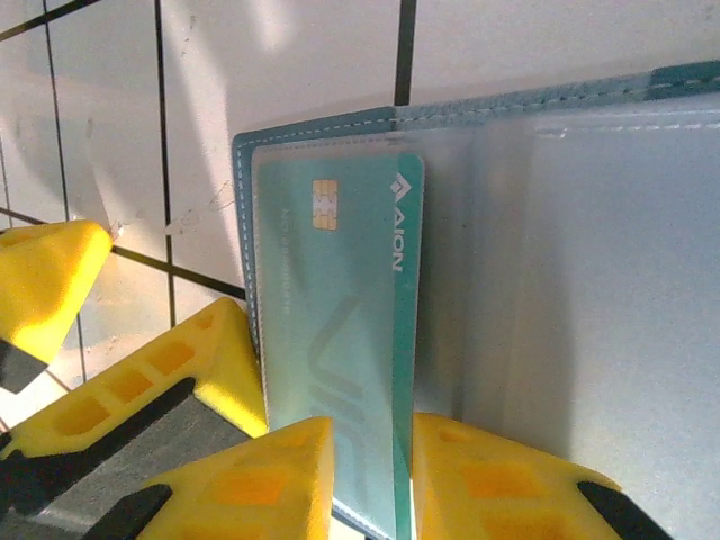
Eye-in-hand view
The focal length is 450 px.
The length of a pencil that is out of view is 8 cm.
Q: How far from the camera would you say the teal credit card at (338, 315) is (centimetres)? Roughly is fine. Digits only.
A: 9
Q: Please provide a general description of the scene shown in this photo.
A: A stitched holder with translucent pockets lies on a white surface marked with dark lines, and a bank card is tucked into one of its pockets. Yellow gripper fingers with dark parts extend into view from the left and the bottom.
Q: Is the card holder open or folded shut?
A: It is open.
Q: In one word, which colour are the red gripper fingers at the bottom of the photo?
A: Yellow
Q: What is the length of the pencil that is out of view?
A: The pencil is 8 cm long.
